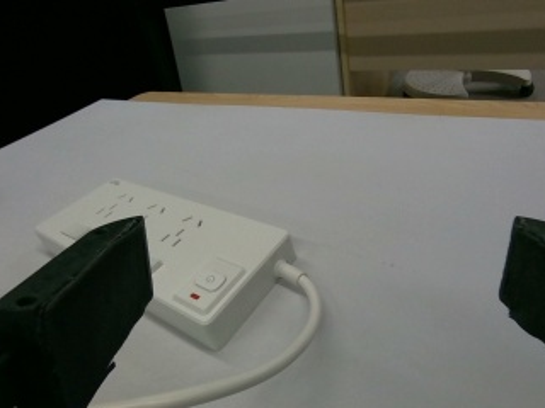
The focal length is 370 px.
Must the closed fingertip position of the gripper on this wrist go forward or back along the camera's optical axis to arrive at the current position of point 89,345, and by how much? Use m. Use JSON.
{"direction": "back", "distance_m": 0.042}

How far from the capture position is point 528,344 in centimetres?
18.0

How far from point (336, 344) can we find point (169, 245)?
0.132 meters

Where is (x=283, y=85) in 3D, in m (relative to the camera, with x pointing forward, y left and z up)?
(1.665, -0.052, 0.533)

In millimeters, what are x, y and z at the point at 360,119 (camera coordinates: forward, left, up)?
(429, -103, 99)

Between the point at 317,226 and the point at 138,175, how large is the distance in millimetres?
229

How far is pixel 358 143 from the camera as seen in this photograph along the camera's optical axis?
0.385 meters

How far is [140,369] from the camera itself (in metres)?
0.213

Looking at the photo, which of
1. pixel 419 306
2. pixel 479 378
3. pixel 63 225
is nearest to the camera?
pixel 479 378

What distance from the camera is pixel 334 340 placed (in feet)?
0.672

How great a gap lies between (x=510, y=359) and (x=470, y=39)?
1409mm

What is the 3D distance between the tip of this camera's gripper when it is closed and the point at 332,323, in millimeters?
121

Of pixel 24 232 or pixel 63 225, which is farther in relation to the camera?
pixel 24 232

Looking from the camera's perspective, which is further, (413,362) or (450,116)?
(450,116)

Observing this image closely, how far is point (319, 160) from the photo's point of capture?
0.371 m

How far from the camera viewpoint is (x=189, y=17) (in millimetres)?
1665

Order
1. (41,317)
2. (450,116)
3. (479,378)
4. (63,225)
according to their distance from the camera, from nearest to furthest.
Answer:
(41,317) < (479,378) < (63,225) < (450,116)

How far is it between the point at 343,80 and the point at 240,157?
1279 mm

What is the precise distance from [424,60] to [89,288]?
5.112 ft

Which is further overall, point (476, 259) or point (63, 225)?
point (63, 225)

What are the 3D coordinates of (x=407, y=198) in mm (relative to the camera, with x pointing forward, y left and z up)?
(296, -110, 5)

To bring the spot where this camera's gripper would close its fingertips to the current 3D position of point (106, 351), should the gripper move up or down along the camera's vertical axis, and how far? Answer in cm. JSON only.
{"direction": "down", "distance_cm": 2.1}

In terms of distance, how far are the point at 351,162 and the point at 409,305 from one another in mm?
174

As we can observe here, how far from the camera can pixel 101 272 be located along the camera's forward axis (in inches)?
2.91

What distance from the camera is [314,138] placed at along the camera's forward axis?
41.3 centimetres

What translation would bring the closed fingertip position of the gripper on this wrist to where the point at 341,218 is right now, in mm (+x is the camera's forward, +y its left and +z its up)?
(179, -40, -3)

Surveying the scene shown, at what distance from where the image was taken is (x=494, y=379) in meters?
0.170
